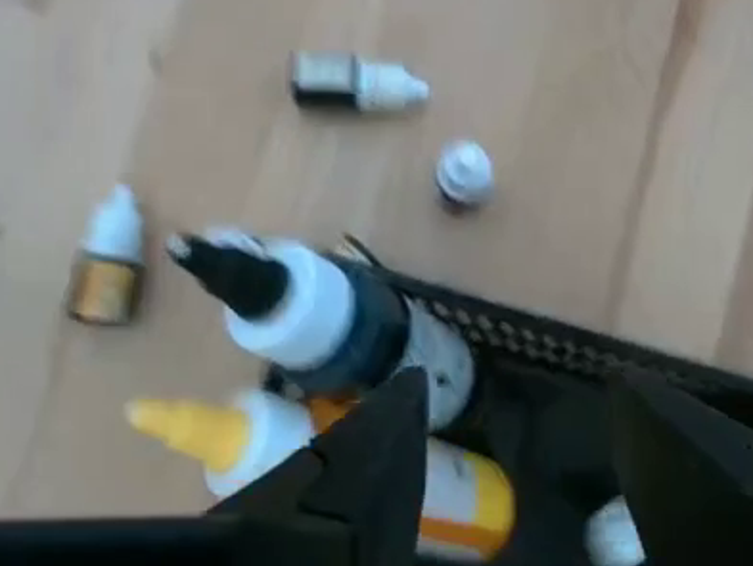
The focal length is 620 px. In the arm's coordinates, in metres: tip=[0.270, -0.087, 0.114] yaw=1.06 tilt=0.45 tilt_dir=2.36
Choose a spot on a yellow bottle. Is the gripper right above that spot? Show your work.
Yellow bottle: at (242, 436)
Where the gripper would land: (461, 366)
Error right in the picture: about -0.053 m
Error up in the picture: about -0.012 m
Picture right, in the arm's axes = (cos(yaw), sin(yaw)) = (cos(1.06), sin(1.06)) = (0.489, 0.872)
Picture up, in the arm's axes = (-sin(yaw), cos(yaw)) = (-0.872, 0.489)
Move = error right * picture right + error up * picture up = -0.053 * (0.489, 0.872) + (-0.012) * (-0.872, 0.489) = (-0.015, -0.052) m
Target = tip + move = (0.270, -0.087) + (-0.015, -0.052) = (0.255, -0.139) m
Distance to move = sqrt((-0.015)^2 + (-0.052)^2) = 0.054 m
Lined up (within 0.02 m)? 0.054 >= 0.02, so no
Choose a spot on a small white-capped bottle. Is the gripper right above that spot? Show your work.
Small white-capped bottle: at (347, 81)
Where the gripper would land: (461, 366)
Error right in the picture: about -0.035 m
Error up in the picture: about 0.096 m
Picture right, in the arm's axes = (cos(yaw), sin(yaw)) = (cos(1.06), sin(1.06)) = (0.489, 0.872)
Picture up, in the arm's axes = (-sin(yaw), cos(yaw)) = (-0.872, 0.489)
Move = error right * picture right + error up * picture up = -0.035 * (0.489, 0.872) + 0.096 * (-0.872, 0.489) = (-0.101, 0.016) m
Target = tip + move = (0.270, -0.087) + (-0.101, 0.016) = (0.169, -0.071) m
Distance to move = sqrt((-0.101)^2 + 0.016^2) = 0.102 m
Lined up (within 0.02 m)? 0.102 >= 0.02, so no
